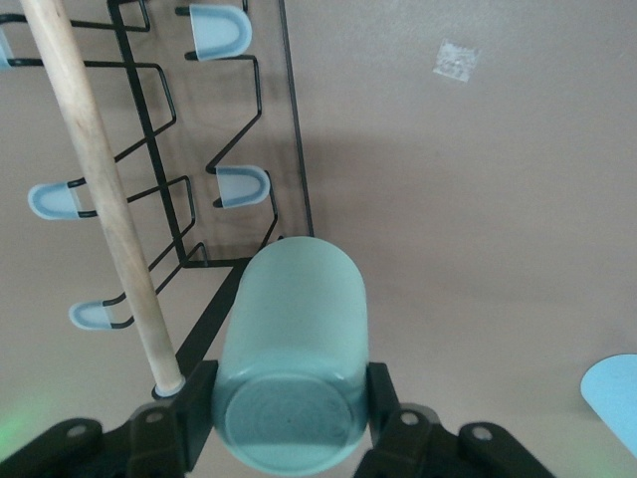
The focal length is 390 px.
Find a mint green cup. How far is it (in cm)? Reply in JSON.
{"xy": [291, 395], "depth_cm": 12.6}
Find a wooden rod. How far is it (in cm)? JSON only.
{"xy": [47, 19], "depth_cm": 14.6}
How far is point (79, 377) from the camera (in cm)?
46.0
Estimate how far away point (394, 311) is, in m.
0.383
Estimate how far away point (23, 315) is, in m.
0.427
